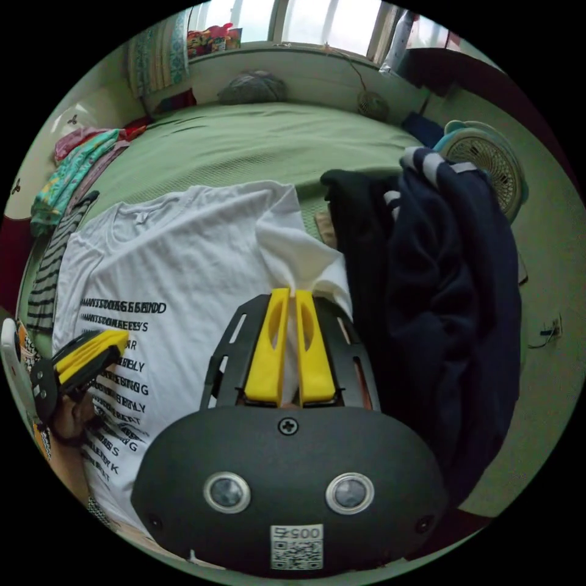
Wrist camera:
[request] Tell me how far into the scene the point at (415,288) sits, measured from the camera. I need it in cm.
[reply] About 7.5 cm.
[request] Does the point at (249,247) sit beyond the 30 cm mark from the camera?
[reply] no
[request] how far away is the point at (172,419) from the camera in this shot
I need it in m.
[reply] Approximately 0.134 m.
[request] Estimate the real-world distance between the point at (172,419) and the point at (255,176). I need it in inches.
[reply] Somewhere around 15.7 in.
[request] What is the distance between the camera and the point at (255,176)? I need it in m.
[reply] Depth: 0.273 m.
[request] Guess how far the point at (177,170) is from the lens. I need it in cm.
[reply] Looks like 26.8 cm.
